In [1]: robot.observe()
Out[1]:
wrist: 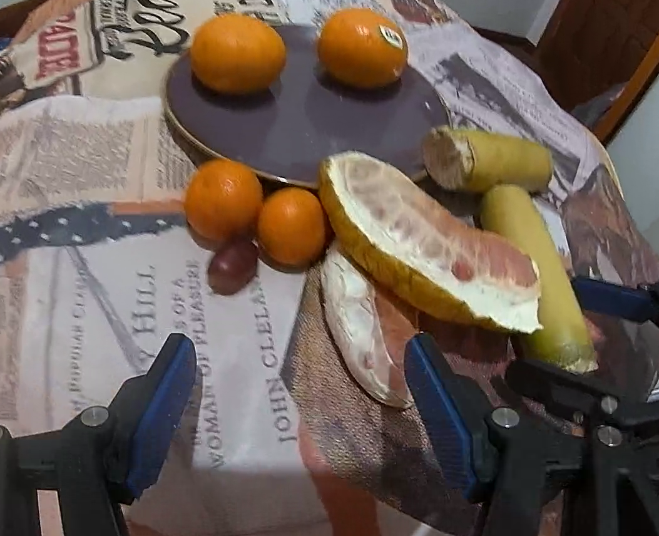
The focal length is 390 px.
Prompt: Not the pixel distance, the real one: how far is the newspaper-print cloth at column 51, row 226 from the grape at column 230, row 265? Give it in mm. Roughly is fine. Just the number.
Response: 91

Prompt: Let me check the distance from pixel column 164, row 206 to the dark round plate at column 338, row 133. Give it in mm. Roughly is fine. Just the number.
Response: 120

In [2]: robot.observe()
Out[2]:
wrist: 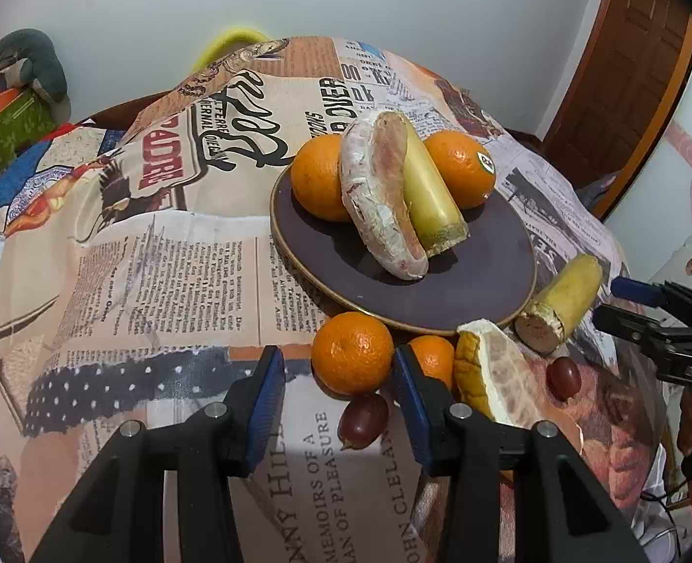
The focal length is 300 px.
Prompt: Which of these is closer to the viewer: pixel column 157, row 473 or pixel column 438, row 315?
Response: pixel column 157, row 473

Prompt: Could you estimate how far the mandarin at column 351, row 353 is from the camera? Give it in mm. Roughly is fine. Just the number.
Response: 119

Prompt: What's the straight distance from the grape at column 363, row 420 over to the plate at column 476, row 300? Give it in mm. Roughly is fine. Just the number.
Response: 102

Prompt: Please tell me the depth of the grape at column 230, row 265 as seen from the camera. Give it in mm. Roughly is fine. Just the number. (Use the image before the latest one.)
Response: 156

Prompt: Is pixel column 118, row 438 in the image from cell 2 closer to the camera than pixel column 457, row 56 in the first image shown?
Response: Yes

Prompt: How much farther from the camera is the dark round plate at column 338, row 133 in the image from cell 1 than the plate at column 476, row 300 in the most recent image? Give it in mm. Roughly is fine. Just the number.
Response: 63

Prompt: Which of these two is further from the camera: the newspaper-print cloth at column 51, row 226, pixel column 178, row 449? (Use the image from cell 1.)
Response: newspaper-print cloth at column 51, row 226

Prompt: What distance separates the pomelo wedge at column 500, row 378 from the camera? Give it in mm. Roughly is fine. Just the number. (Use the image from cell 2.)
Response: 112

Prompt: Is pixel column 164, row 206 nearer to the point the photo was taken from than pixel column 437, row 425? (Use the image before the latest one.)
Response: No

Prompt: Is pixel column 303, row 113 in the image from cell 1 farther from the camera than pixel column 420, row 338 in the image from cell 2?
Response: Yes

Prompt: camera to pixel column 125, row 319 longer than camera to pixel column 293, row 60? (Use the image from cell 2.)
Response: No

